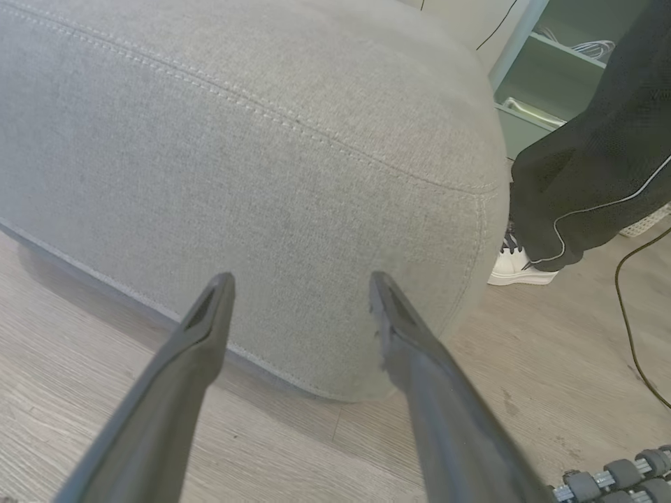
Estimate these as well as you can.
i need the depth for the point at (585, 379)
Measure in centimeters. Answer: Around 62.8 centimeters
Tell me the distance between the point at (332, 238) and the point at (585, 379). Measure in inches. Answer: Around 25.4 inches
